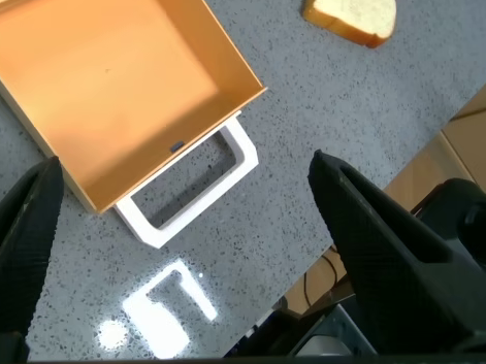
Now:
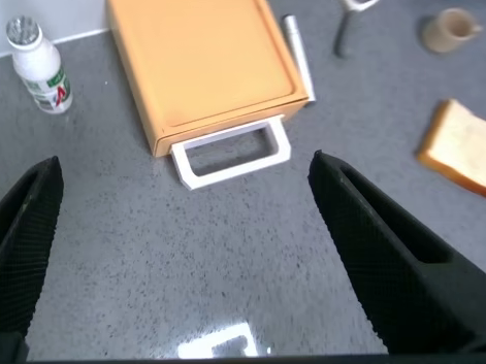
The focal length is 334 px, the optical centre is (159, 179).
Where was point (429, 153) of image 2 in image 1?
[315, 5]
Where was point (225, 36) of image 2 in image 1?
out of view
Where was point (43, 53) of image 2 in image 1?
out of view
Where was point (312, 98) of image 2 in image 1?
out of view
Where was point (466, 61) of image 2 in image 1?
out of view
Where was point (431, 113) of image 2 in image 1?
out of view
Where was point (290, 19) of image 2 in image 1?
out of view
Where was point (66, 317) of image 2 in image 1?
out of view
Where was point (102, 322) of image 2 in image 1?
out of view
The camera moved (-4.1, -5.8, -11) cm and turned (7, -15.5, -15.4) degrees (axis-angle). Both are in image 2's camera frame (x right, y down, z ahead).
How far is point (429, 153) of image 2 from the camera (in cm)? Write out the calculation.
Same point in image 1: (315, 5)
Lens distortion: small
With the camera's turn undone = (315, 5) rotated by (-7, 15.5, 15.4) degrees = (476, 91)
Shift in y = 91 - 153 = -62 px
Pixels from centre = 91 - 179 = -88 px
Depth = (focal length · move down - pixels from centre · move ahead) / shift = (334 · (-5.8) - (-88) · (-11)) / (-62) = (-1937.2 - 968) / (-62) = -2905.2 / (-62) = 46.9 cm
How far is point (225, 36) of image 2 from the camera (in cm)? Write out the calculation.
Same point in image 1: out of view, so can't triangulate
Depth by eye ≈ 41.4 cm
